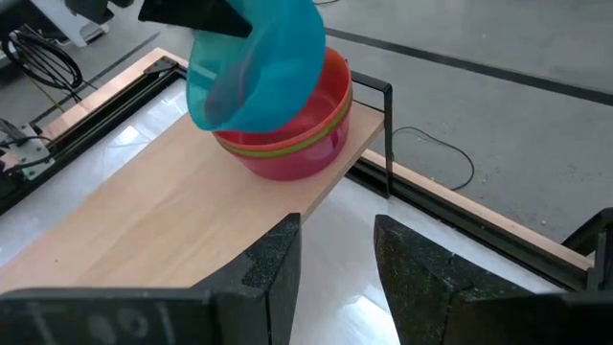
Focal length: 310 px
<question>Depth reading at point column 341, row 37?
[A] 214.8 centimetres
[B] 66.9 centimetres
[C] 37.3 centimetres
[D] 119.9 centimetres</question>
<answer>A</answer>
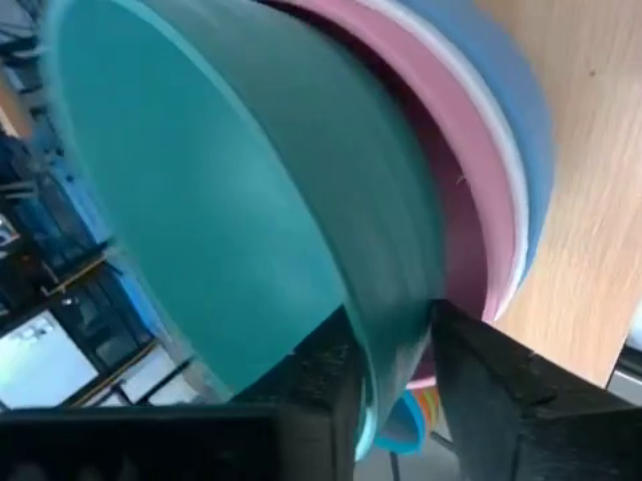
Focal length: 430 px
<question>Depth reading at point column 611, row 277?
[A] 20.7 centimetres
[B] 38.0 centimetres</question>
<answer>A</answer>
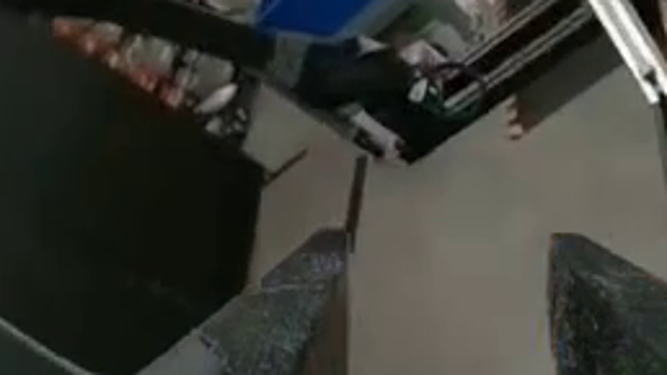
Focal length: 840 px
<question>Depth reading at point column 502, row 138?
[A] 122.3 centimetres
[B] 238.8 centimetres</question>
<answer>B</answer>
